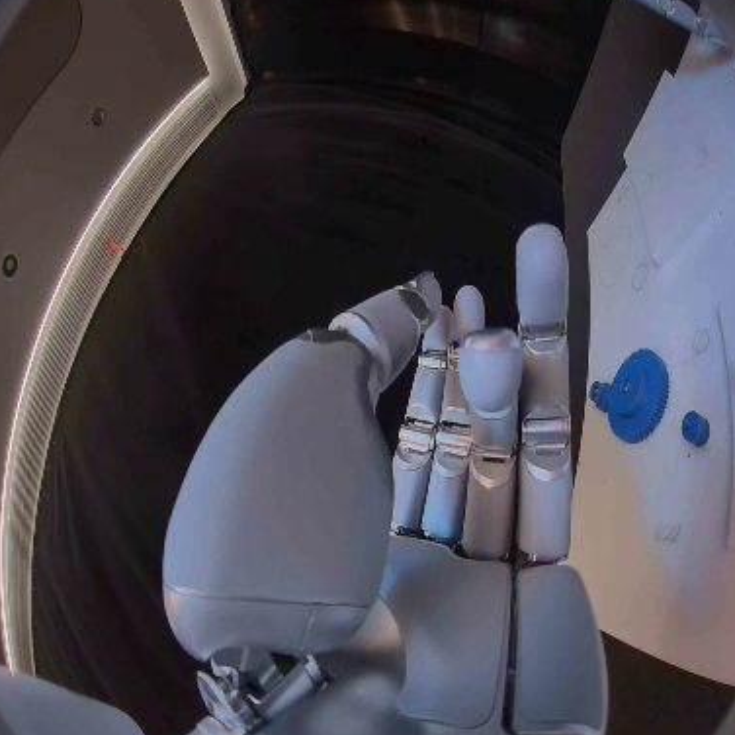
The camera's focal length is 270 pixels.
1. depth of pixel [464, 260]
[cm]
About 64.4 cm.
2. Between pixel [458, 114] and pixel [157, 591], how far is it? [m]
About 1.634 m apart.
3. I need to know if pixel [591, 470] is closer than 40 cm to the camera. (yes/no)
yes
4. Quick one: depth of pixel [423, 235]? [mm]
Roughly 680 mm.
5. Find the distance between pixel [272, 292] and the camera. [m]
Around 0.695 m.
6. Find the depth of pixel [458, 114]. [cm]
Depth: 85.2 cm.
